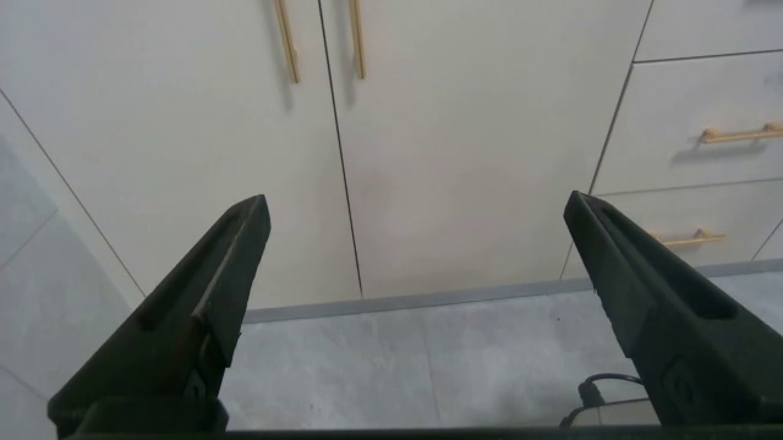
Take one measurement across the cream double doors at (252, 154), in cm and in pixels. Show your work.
Physical span ~ 79.1 cm
Edge pixels: (49, 154), (598, 154)
Apparent span = 598 - 49 = 549 px
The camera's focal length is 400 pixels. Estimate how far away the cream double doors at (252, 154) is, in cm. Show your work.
Distance = focal length * physical span / apparent span = 400 * 79.1 / 549 = 57.6 cm
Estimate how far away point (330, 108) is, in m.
0.537
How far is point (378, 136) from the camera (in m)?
0.571
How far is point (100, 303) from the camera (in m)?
0.672
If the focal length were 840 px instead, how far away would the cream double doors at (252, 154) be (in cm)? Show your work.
Distance = focal length * physical span / apparent span = 840 * 79.1 / 549 = 121.0 cm
